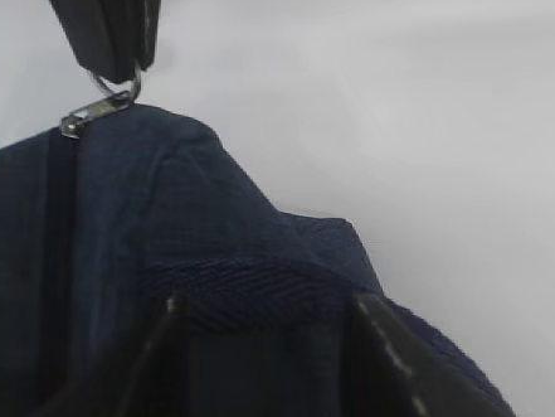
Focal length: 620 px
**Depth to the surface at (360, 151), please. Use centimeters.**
Depth: 31.5 cm.

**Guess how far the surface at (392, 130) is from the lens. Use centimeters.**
Somewhere near 31.2 cm.

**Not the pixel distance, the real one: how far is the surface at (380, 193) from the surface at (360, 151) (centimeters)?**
About 2.5 cm, straight-line.

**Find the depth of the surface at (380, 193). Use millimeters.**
306 mm from the camera.

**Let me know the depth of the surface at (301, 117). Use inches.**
Close to 13.0 in.

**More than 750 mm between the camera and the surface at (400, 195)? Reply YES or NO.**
NO

